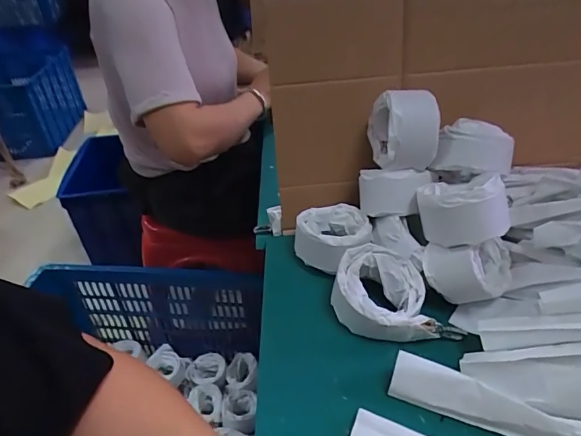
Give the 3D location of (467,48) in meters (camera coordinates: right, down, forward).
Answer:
(0.237, -0.227, 0.571)

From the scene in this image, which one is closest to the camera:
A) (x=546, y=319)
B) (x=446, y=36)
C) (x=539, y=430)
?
(x=539, y=430)

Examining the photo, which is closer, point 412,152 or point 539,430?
point 539,430

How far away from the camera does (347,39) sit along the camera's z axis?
70.1 centimetres

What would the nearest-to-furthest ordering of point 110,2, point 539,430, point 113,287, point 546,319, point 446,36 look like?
point 539,430
point 546,319
point 446,36
point 110,2
point 113,287

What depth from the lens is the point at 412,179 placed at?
496 millimetres

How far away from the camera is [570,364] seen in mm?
360

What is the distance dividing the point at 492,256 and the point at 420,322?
0.143 meters

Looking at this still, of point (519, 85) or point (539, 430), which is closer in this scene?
point (539, 430)

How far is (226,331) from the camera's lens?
1.211 meters

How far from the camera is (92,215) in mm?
1659

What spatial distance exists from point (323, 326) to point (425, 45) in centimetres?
37.2

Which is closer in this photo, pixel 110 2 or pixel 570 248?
pixel 570 248

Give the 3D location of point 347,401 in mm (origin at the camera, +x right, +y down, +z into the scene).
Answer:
(54, 174, 403)

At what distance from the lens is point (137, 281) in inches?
41.54

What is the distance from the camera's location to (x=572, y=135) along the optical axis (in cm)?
62.3

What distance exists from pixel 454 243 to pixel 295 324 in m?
0.195

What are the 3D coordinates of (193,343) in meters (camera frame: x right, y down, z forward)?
(-0.274, 0.354, 1.202)

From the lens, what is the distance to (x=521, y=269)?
476 millimetres

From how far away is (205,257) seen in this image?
1096 millimetres

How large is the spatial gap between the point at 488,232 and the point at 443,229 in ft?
0.139

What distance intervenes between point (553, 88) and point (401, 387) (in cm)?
45.3

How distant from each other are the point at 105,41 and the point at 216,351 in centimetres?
80.3
